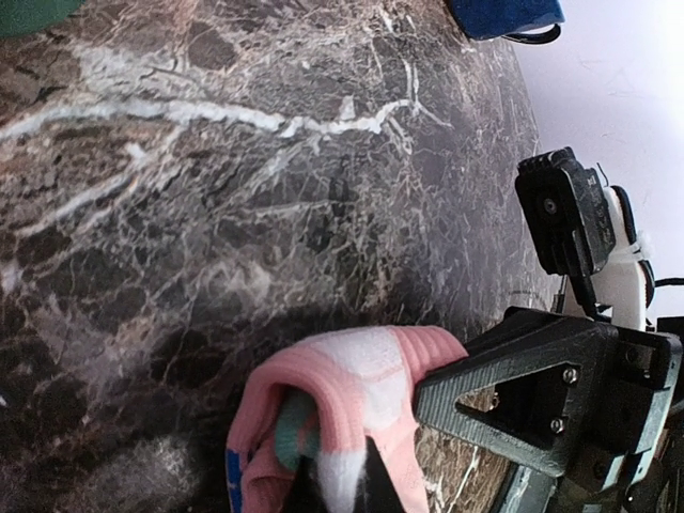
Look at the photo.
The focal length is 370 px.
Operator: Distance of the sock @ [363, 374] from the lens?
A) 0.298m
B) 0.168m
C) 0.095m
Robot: C) 0.095m
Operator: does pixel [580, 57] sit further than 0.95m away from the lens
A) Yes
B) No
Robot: B) No
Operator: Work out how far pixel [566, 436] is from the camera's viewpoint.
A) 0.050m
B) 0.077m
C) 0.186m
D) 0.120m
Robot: D) 0.120m
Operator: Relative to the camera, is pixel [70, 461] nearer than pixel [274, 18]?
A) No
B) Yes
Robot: B) Yes
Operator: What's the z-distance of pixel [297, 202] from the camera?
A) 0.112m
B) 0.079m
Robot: A) 0.112m
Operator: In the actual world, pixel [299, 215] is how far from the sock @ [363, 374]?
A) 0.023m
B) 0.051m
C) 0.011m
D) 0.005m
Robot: B) 0.051m
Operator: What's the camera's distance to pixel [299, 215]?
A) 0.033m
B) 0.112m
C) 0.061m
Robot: B) 0.112m
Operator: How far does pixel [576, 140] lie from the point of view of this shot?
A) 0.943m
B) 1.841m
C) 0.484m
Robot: C) 0.484m
